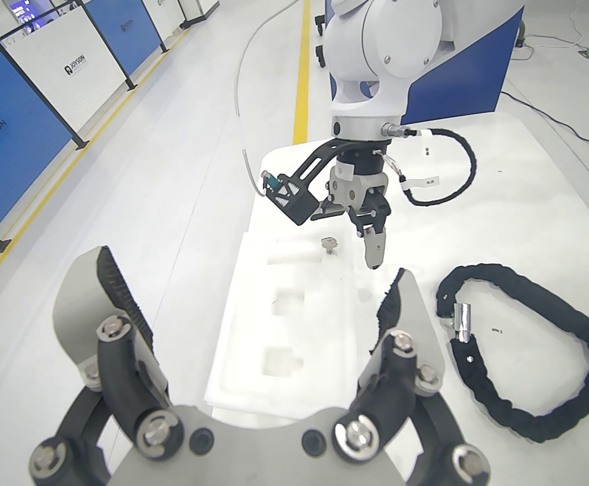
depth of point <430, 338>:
9 cm
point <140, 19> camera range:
383 cm
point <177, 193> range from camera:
178 cm
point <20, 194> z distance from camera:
216 cm
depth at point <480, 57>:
63 cm
